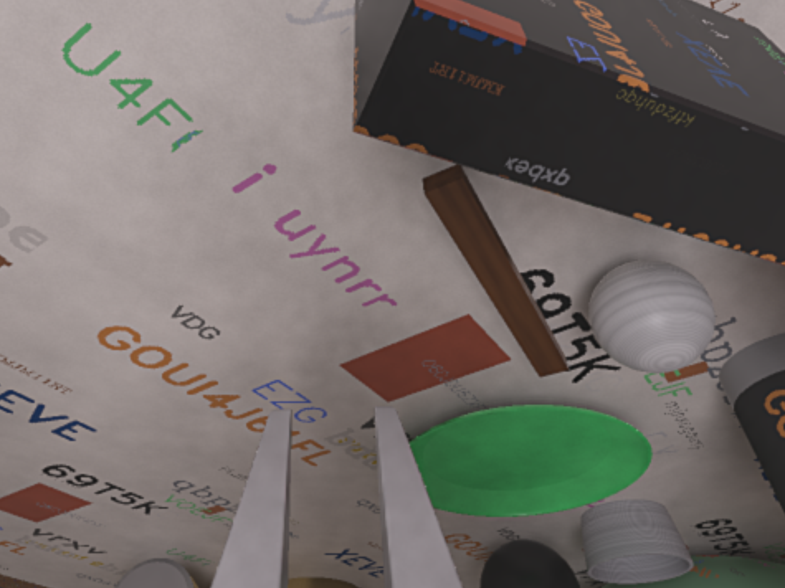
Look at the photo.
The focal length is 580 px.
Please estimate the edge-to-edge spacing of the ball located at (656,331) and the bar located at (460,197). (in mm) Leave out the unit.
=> 18
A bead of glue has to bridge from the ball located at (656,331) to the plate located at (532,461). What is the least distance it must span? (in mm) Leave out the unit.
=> 60
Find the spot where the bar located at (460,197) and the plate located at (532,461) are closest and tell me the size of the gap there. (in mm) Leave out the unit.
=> 19
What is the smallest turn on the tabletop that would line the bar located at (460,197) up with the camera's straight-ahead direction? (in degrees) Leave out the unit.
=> 25
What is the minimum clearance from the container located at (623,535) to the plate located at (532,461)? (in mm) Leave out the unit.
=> 32
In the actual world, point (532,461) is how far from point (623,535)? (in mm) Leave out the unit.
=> 86
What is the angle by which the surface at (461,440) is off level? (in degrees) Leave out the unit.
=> 0
